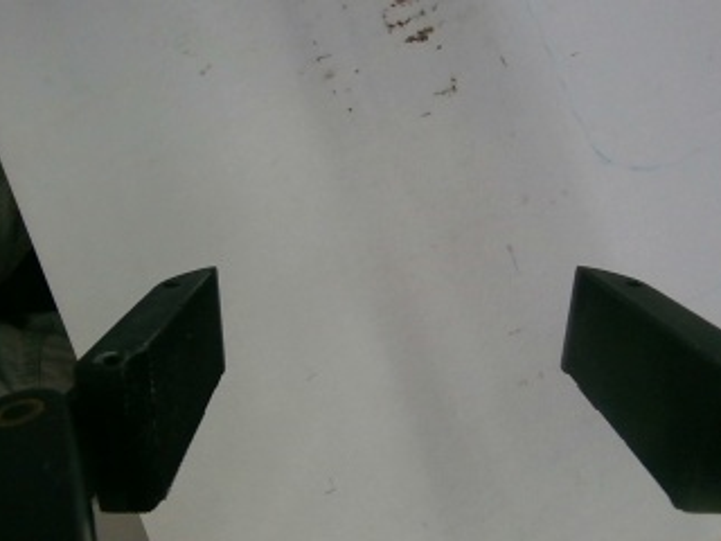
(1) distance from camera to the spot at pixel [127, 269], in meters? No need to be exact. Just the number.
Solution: 0.26
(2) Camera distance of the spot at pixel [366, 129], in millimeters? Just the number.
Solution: 263
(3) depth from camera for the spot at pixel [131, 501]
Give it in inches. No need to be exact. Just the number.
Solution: 3
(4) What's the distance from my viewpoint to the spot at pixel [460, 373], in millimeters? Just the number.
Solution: 259
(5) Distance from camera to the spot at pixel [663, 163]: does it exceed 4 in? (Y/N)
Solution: Y
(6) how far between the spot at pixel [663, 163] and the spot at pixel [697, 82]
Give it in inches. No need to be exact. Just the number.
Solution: 2
